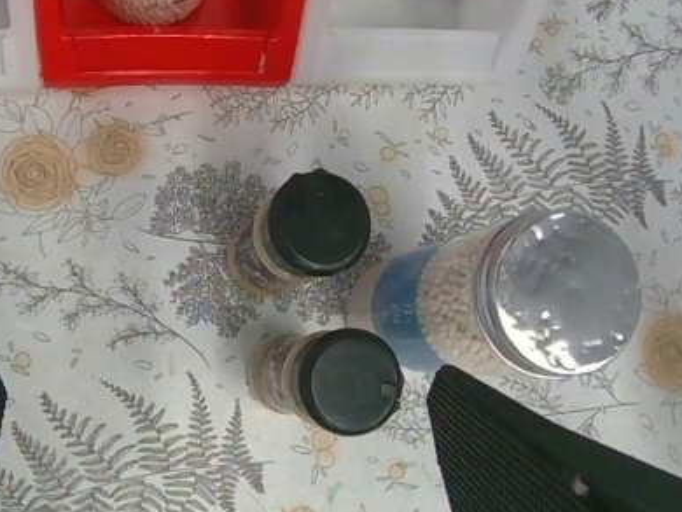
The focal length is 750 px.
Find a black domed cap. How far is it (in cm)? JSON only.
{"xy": [352, 380], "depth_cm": 28.3}
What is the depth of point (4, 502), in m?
0.36
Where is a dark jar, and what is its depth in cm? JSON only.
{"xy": [305, 238], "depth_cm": 28.6}
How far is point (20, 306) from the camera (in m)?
0.37
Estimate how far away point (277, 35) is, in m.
0.35
